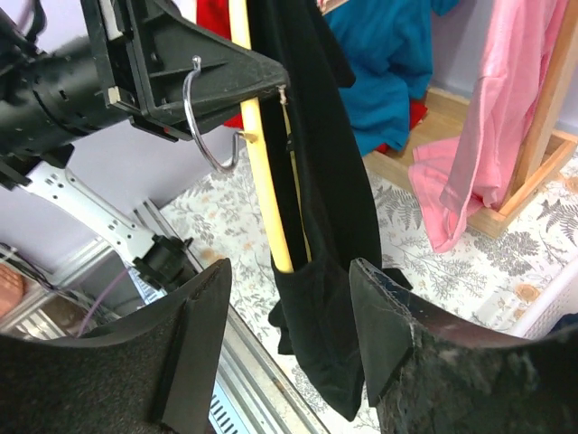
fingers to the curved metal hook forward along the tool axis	10.3cm.
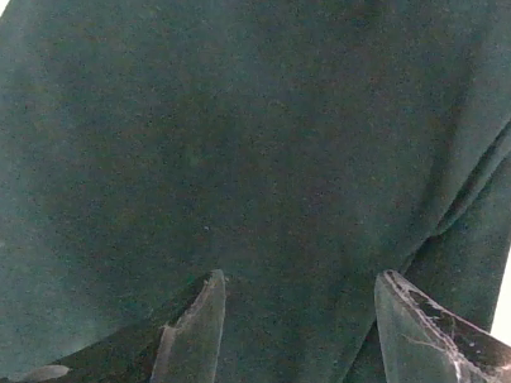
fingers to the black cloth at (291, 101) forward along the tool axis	4.0cm.
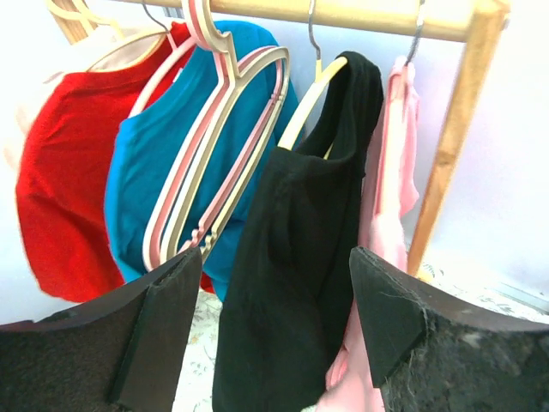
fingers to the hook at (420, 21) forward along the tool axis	15.3cm.
